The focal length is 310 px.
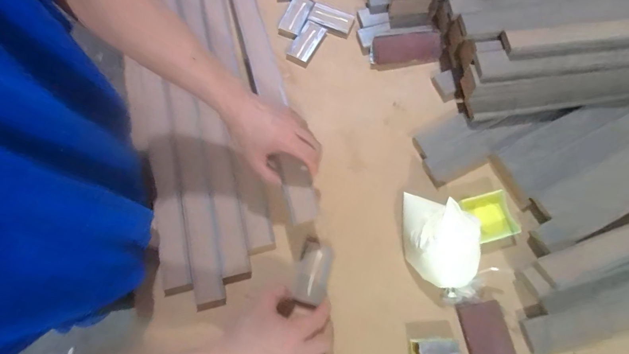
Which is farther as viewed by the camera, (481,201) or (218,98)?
(481,201)

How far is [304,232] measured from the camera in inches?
18.19

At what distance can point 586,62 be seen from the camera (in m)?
0.458

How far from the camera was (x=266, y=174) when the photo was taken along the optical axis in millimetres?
424

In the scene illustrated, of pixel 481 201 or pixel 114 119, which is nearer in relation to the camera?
pixel 114 119

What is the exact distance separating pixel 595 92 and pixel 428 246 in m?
0.360

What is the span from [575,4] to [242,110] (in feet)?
1.681

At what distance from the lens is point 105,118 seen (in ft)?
1.251

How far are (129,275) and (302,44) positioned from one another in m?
0.446

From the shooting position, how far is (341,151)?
517mm

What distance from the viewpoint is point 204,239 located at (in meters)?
0.452

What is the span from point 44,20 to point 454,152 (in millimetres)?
517

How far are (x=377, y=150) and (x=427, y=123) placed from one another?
9.4 cm

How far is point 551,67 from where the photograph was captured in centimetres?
46.3

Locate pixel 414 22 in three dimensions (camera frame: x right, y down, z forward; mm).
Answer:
(178, -274, 559)

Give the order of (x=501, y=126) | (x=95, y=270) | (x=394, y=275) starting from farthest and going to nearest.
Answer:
(x=501, y=126)
(x=394, y=275)
(x=95, y=270)

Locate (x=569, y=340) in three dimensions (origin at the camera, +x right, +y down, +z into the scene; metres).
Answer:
(0.338, 0.217, 0.417)

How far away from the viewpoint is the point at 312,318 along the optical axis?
399mm

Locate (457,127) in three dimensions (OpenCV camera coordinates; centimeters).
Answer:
(22.9, -7.9, 50.5)

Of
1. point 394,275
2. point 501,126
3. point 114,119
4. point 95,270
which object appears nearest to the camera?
point 95,270

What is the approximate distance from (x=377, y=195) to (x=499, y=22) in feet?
1.042

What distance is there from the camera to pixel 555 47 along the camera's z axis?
0.458 meters

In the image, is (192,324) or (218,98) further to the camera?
(192,324)
